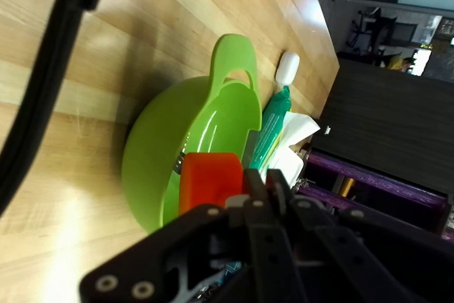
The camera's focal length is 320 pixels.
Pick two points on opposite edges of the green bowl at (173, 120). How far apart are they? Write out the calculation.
True span ≈ 17.3 cm
Edges: (125, 195), (255, 75)
Span in pixels = √((255 − 125)² + (195 − 75)²) = 177 px
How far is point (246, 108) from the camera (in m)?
0.37
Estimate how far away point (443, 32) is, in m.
4.52
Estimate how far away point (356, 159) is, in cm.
129.4
